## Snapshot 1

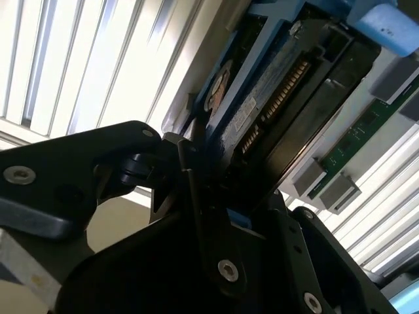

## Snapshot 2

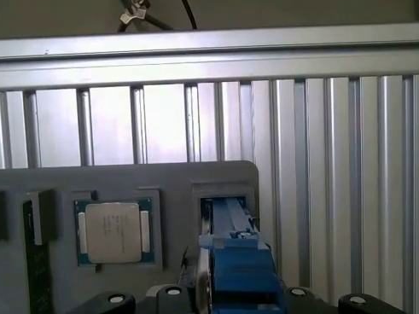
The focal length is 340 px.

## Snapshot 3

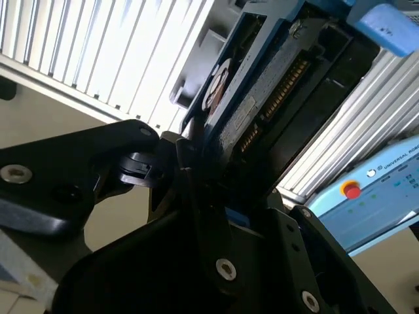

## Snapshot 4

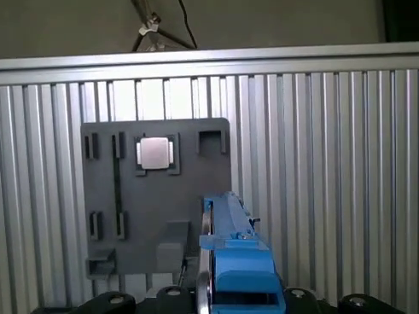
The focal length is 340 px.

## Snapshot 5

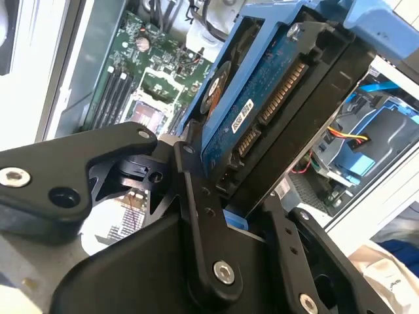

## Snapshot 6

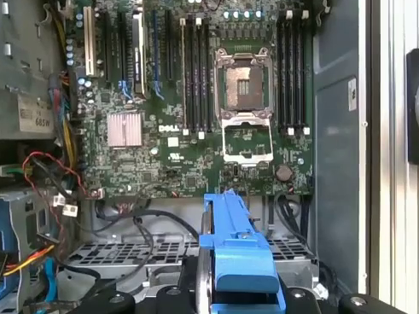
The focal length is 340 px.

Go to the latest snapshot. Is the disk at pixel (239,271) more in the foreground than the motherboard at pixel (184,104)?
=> Yes.
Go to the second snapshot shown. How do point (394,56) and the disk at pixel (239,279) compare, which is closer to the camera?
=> disk at pixel (239,279)
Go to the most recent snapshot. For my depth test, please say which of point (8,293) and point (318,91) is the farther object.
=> point (318,91)
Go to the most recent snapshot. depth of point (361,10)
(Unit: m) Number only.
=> 0.315
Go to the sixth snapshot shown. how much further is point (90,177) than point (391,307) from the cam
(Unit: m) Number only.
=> 0.342
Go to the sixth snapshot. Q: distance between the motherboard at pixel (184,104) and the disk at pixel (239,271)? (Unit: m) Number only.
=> 0.362
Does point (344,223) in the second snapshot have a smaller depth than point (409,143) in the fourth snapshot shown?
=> Yes.
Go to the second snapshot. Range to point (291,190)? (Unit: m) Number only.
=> 0.251
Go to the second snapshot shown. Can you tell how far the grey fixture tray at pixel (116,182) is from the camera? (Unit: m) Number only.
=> 0.236
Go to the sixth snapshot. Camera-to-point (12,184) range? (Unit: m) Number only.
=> 0.359
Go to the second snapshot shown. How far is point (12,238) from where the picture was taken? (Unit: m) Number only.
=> 0.234
